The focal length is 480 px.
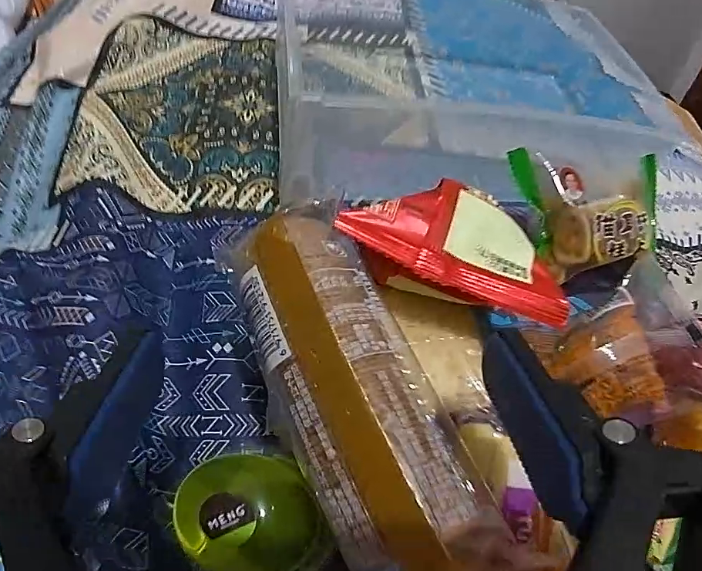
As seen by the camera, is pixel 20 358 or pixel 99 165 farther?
pixel 99 165

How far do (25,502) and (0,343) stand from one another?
0.160m

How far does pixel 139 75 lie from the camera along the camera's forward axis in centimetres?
28.5

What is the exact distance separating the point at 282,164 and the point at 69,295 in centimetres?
11.5

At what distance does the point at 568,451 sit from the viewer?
72 mm

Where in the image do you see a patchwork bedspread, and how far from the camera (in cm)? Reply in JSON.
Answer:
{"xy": [31, 347], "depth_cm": 17.2}

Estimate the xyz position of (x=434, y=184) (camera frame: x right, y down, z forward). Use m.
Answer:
(0.044, -0.052, 0.244)

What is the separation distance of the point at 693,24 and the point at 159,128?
7.348 feet

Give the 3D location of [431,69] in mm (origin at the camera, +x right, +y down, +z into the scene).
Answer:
(63, -161, 330)

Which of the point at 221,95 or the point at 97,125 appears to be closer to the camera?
the point at 97,125

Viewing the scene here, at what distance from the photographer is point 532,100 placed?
0.338 meters

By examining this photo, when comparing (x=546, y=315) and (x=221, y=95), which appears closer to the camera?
(x=546, y=315)

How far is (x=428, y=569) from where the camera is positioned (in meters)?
0.091

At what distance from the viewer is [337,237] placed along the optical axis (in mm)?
144

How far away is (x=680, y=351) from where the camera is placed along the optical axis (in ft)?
0.520

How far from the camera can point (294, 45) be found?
0.655ft

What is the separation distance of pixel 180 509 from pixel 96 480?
6.3 centimetres

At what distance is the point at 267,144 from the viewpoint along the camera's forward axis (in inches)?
10.39
